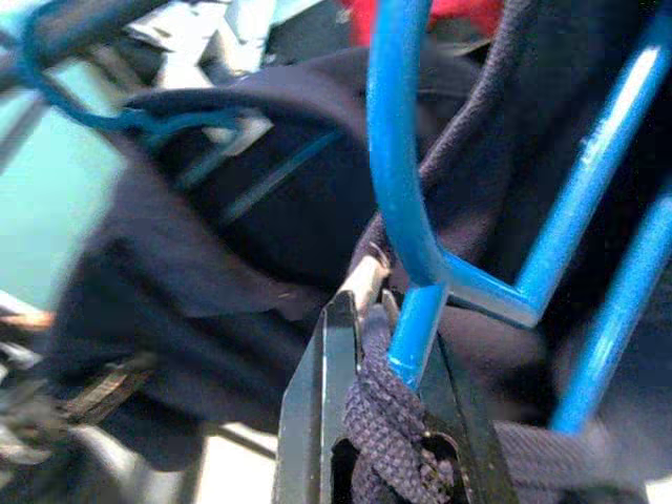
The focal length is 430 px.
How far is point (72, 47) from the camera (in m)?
0.212
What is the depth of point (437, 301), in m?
0.072
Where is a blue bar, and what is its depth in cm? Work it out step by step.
Position in the image: (425, 301)
Opposite edges: (401, 377), (430, 286)
Span in the image = sqrt((430 - 401)**2 + (377 - 286)**2) = 96 px
Actual span ~ 1.6 cm
Depth = focal length * actual span / span in the image = 430 * 1.6 / 96 = 7.2 cm
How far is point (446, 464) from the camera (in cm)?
6.1
